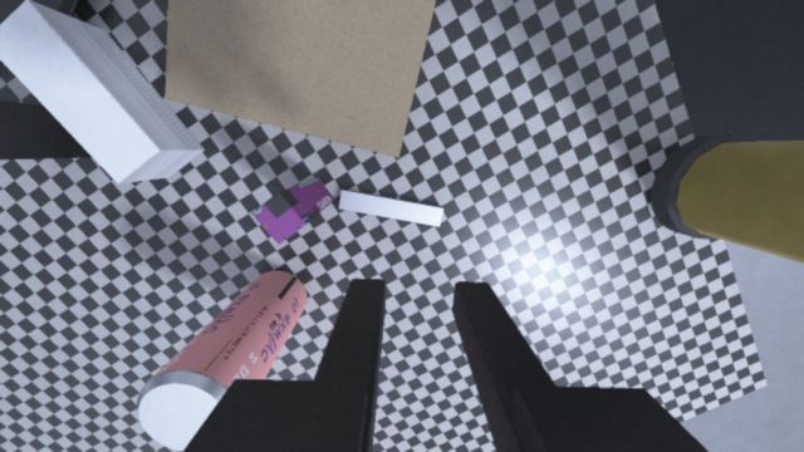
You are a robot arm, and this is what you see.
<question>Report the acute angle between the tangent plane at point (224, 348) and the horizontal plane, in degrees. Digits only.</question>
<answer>90</answer>
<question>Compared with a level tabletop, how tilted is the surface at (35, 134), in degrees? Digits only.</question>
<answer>90</answer>
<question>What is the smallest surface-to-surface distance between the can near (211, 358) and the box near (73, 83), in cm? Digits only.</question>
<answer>11</answer>
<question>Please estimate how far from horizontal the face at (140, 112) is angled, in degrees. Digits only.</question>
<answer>90</answer>
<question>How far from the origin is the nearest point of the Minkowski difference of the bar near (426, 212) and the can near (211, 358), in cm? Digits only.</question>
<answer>8</answer>
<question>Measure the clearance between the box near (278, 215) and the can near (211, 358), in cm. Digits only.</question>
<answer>6</answer>
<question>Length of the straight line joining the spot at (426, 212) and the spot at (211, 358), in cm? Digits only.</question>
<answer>18</answer>
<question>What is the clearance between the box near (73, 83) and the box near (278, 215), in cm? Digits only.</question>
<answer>8</answer>
